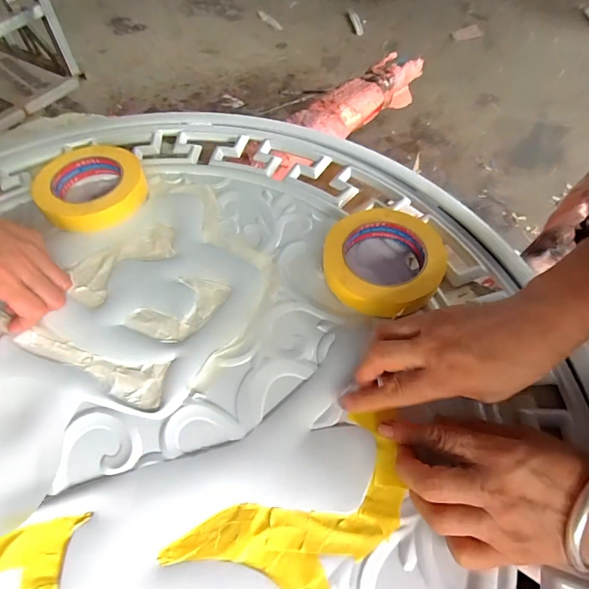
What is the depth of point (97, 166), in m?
0.443
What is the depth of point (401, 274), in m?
0.373
